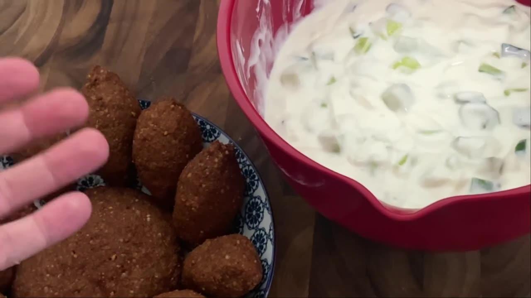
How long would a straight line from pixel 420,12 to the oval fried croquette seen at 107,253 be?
About 26.5 centimeters.
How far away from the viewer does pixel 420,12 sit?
About 58.1 centimeters.
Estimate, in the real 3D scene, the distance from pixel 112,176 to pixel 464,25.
My estimate is 25.7 centimeters.
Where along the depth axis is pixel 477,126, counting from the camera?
Around 51.8 centimeters.
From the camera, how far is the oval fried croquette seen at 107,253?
Approximately 53.7 centimeters.
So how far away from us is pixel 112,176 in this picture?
Estimated at 56.8 centimeters.
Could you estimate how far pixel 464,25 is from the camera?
Looks like 56.7 centimeters.
